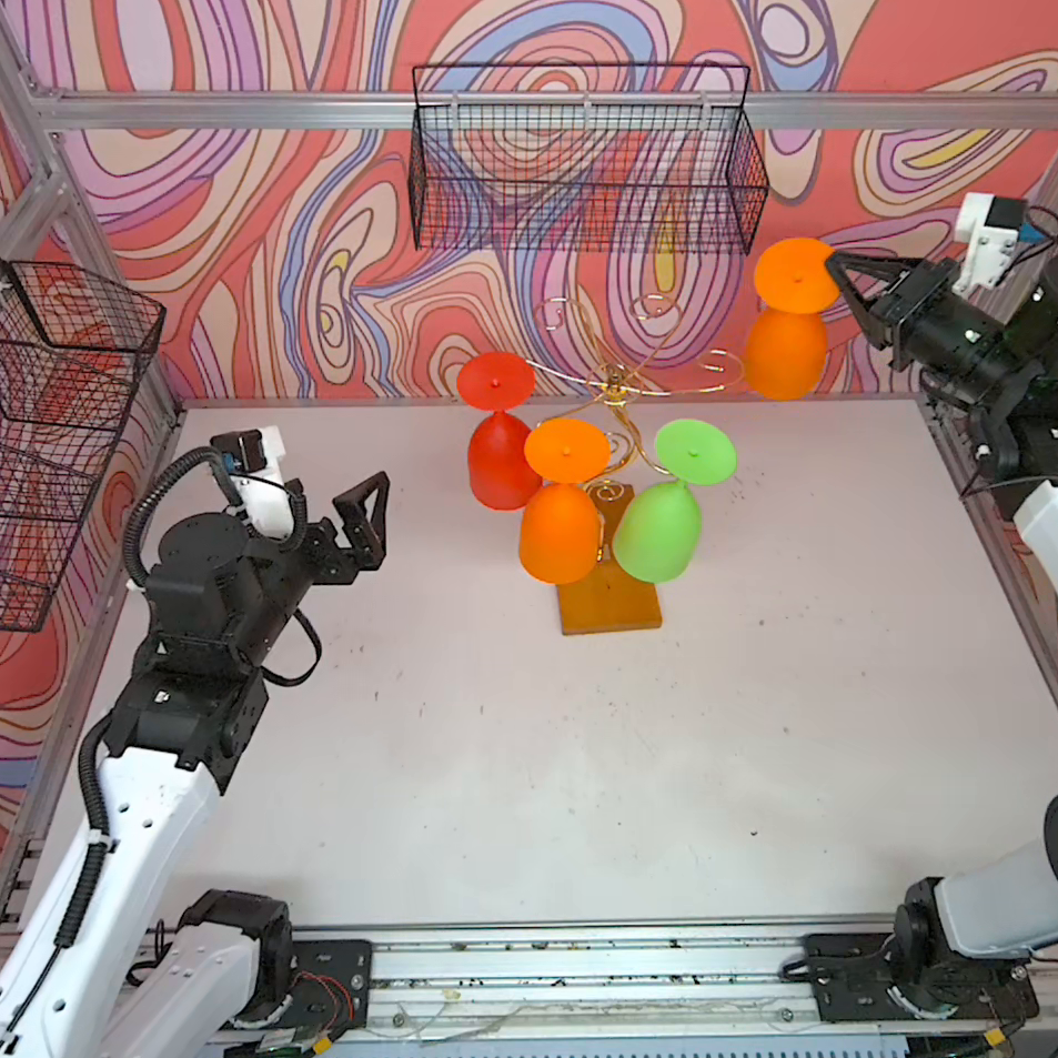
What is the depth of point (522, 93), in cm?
94.2
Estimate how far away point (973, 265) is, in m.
0.647
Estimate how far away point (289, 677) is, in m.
0.625
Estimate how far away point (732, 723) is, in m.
0.916
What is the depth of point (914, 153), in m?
1.002
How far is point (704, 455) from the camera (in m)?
0.735
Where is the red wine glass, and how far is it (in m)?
(502, 382), 0.786 m
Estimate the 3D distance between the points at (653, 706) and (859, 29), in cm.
78.9
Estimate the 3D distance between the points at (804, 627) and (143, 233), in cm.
97.4
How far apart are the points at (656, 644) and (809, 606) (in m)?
0.206
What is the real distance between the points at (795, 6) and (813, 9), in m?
0.020
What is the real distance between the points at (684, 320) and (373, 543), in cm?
69.4
